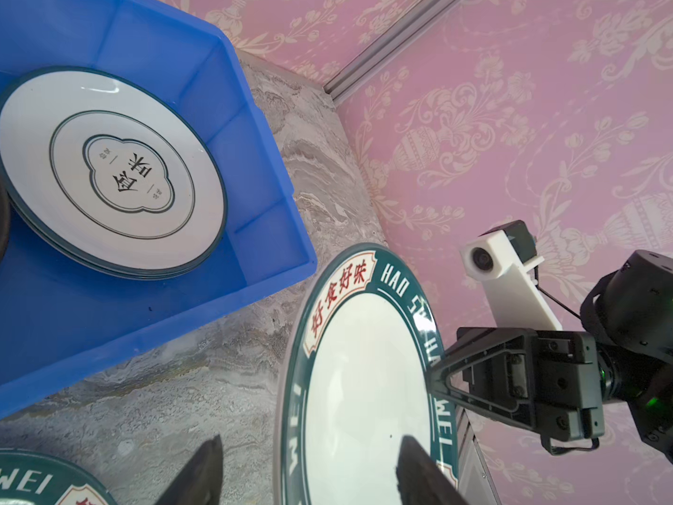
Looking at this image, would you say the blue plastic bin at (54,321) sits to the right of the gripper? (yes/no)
no

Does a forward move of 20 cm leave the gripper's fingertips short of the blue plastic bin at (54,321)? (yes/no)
no

